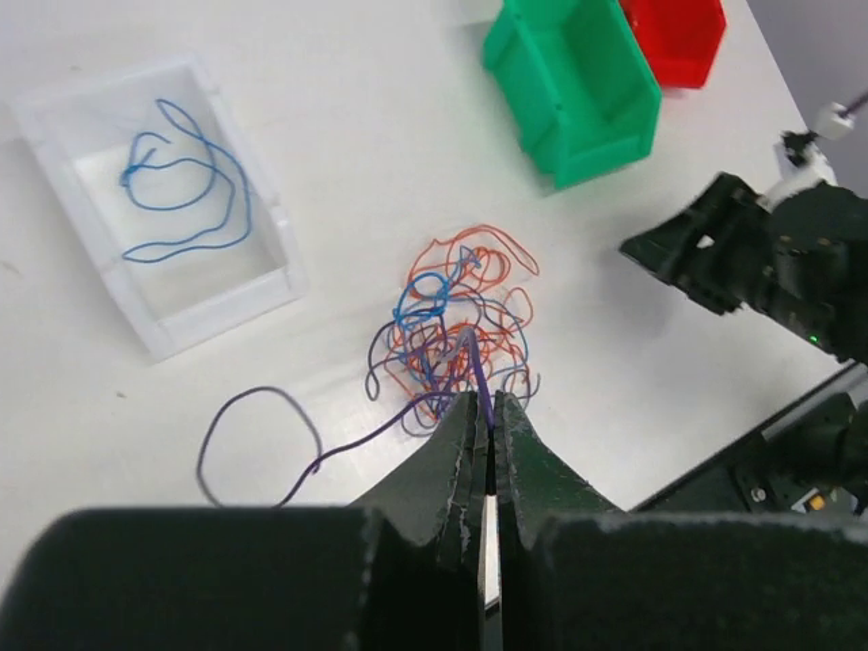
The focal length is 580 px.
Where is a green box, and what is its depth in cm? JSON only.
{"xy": [564, 61], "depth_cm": 61.4}
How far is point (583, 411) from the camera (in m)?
0.551
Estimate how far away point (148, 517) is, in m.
0.033
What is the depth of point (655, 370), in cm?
58.7
